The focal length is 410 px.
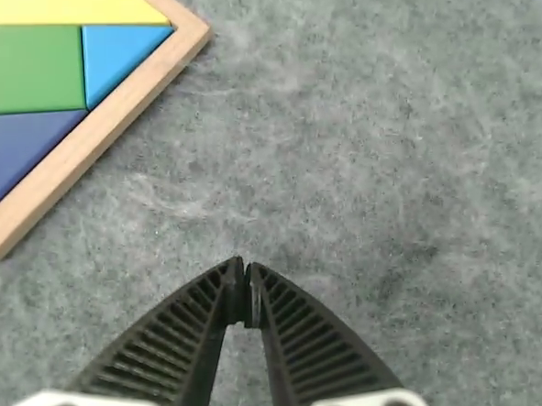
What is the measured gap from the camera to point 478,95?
192 mm

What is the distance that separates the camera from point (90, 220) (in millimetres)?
150

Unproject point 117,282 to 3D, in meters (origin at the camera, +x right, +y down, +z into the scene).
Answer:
(-0.053, 0.028, 0.146)

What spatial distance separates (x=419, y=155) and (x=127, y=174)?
0.121 meters

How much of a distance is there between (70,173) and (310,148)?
91mm

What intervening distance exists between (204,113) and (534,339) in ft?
0.528

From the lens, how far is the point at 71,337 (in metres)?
0.139

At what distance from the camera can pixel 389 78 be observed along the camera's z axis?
18.7cm

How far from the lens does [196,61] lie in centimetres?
17.4

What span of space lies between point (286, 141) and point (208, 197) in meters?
0.040

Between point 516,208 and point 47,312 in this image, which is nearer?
point 47,312

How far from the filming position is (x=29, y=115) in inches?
5.84

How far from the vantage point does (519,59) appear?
0.664ft

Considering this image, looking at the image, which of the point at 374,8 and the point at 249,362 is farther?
the point at 374,8

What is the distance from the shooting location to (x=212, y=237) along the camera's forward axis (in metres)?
0.155

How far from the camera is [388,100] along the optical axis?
18.4 cm

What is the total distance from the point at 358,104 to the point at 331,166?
0.107 ft

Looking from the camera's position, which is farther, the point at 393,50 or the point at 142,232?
the point at 393,50

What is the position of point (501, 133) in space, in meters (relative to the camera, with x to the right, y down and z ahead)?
(0.105, -0.032, 0.188)

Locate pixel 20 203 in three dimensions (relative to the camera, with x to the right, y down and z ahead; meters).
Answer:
(-0.084, 0.000, 0.140)

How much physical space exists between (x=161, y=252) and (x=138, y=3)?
10.0 cm
